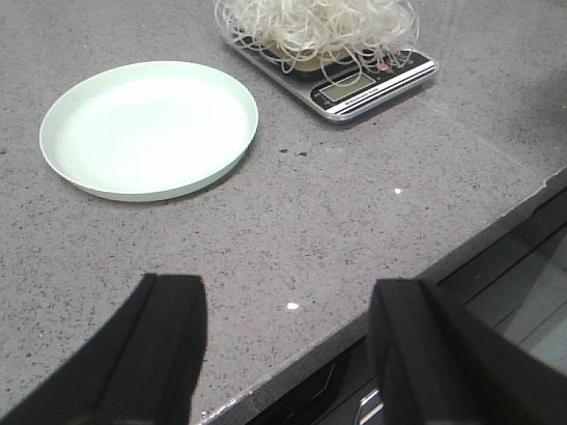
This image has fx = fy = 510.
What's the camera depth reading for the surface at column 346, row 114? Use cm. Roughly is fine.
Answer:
45 cm
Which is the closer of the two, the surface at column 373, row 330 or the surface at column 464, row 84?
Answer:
the surface at column 373, row 330
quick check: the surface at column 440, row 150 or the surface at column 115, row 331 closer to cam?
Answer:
the surface at column 115, row 331
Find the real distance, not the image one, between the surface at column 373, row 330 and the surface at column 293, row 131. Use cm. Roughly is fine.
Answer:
37 cm
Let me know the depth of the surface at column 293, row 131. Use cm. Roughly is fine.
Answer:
46 cm
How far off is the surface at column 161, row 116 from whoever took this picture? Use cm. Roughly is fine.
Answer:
47 cm
